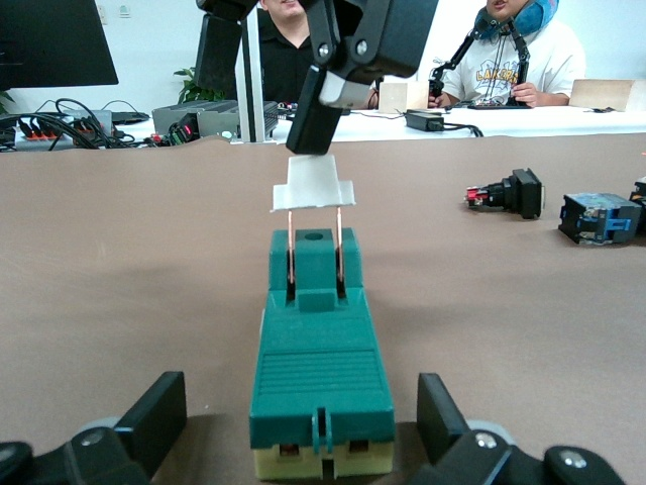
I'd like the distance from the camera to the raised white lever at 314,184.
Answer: 201mm
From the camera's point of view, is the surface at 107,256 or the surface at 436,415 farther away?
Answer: the surface at 107,256
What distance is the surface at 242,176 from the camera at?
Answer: 490mm
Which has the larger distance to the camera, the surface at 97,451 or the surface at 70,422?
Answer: the surface at 70,422
